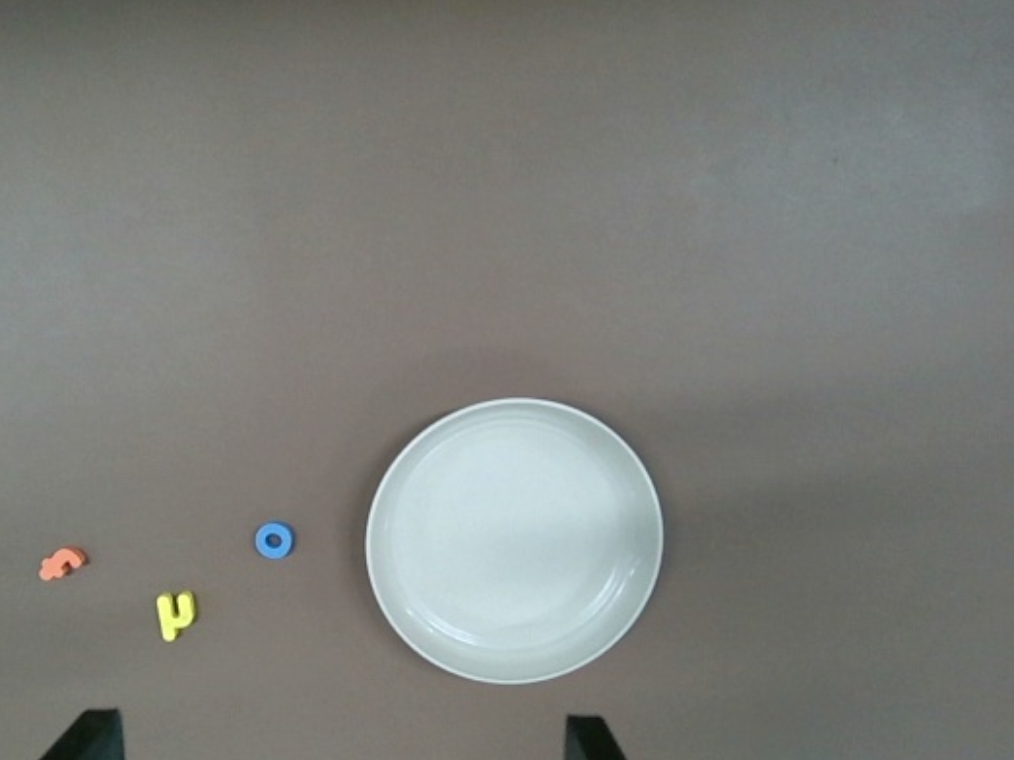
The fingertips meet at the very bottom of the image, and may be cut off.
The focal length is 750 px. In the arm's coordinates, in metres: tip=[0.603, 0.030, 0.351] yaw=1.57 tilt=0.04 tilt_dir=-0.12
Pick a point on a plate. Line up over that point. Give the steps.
Plate: at (514, 532)
Spot straight below the gripper: (381, 466)
Gap right in the picture ≈ 0.091 m
Gap up in the picture ≈ -0.047 m
Picture right, in the arm's axes = (cos(yaw), sin(yaw)) = (cos(1.57), sin(1.57)) = (0.001, 1.000)
Picture up, in the arm's axes = (-sin(yaw), cos(yaw)) = (-1.000, 0.001)
Move = gap right * picture right + gap up * picture up = 0.091 * (0.001, 1.000) + (-0.047) * (-1.000, 0.001) = (0.047, 0.091) m
Target = tip + move = (0.603, 0.030) + (0.047, 0.091) = (0.650, 0.121) m
Length of the move = sqrt(0.047^2 + 0.091^2) = 0.102 m
Lined up to begin with (within 0.02 m)? 0.102 >= 0.02, so no
